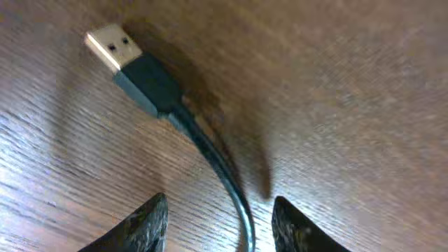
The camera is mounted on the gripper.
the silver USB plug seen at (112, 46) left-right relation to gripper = left
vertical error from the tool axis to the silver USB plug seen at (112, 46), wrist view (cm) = 6 up
